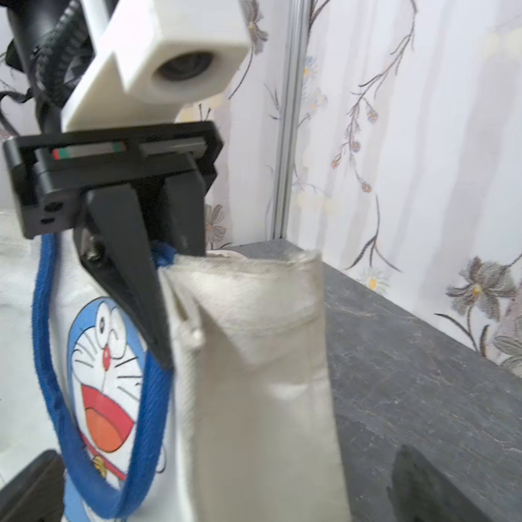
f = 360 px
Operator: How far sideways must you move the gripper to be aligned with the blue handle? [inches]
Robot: 2 inches left.
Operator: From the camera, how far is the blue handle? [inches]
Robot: 7 inches.
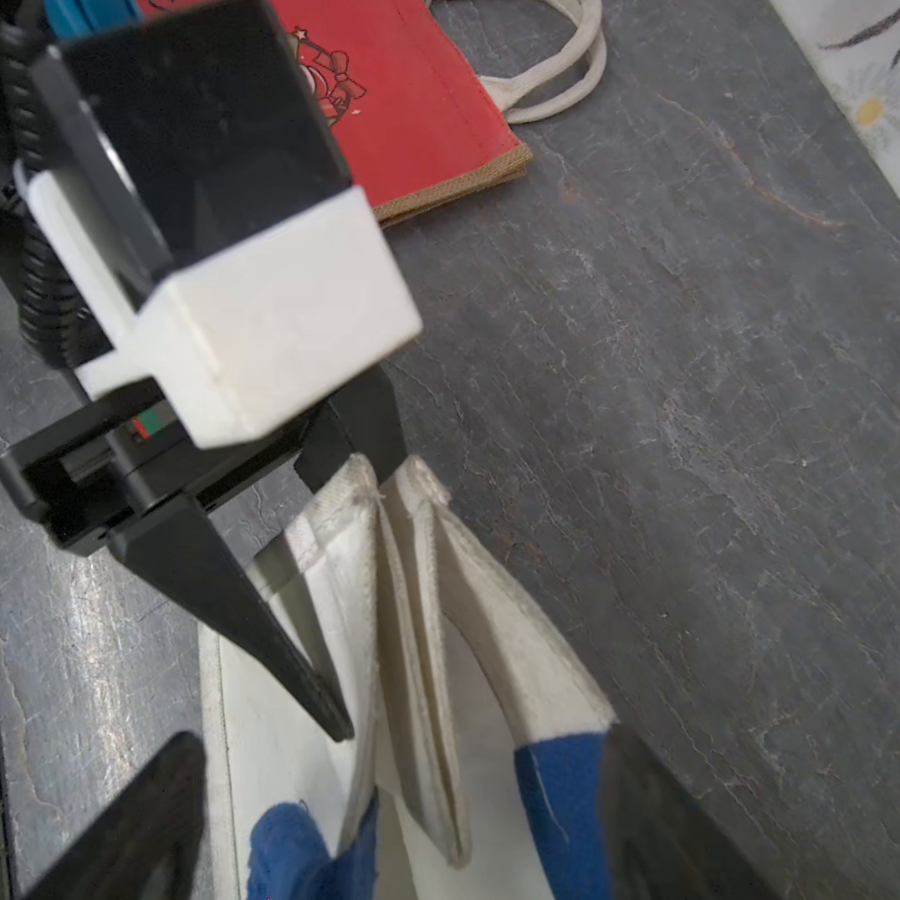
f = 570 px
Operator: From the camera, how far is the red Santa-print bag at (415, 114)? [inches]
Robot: 16 inches.
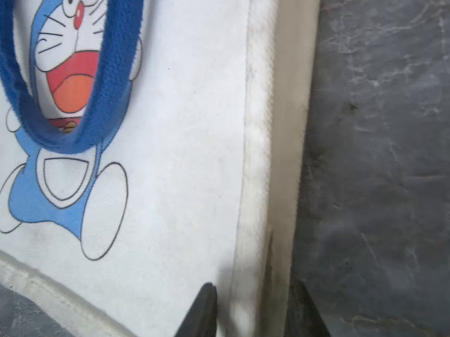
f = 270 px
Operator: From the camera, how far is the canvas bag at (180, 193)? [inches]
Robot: 4 inches.
